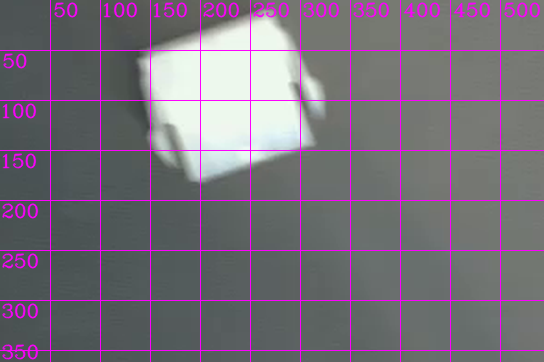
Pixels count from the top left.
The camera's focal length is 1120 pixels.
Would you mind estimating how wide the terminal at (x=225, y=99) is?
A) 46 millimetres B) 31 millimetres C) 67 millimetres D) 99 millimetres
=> B) 31 millimetres
